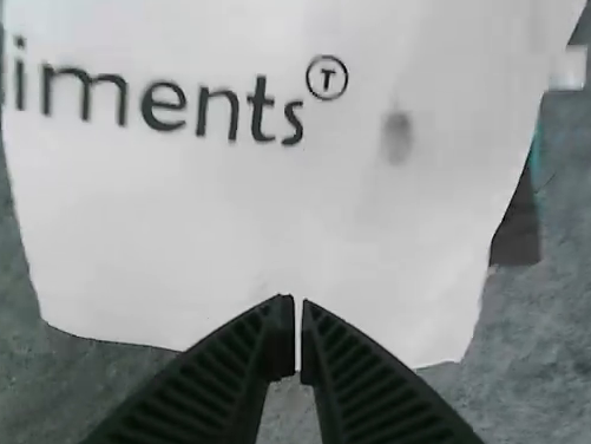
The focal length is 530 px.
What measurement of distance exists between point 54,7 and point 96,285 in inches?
2.94

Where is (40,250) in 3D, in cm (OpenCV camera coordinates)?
(-7.2, 0.8, 15.7)

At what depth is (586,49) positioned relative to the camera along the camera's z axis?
0.20m

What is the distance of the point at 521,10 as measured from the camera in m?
0.14

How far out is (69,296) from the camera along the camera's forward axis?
16.2 centimetres

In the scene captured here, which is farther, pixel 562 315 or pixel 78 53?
pixel 562 315

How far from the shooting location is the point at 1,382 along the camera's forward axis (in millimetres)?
228

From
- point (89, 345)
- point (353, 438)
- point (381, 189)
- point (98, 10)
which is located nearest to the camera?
point (353, 438)

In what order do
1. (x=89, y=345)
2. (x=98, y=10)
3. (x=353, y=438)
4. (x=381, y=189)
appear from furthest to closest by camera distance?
1. (x=89, y=345)
2. (x=381, y=189)
3. (x=98, y=10)
4. (x=353, y=438)

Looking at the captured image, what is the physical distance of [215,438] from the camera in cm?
8.8

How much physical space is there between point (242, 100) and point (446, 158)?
0.06 metres

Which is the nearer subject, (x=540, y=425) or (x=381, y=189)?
(x=381, y=189)

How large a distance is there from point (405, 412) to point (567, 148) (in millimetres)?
162

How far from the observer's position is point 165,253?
0.509ft

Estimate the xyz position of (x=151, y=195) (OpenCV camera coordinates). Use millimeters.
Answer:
(-39, -7, 149)

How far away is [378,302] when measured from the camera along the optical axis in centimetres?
16.2

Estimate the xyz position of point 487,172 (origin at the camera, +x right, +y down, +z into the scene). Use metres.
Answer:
(0.057, -0.014, 0.154)

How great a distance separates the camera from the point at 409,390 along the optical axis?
0.10 metres

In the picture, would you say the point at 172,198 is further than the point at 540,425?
No

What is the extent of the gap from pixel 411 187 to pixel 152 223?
0.07 metres

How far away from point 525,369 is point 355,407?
0.580 feet

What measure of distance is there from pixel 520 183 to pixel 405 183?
0.04 meters

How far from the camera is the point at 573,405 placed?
245 millimetres
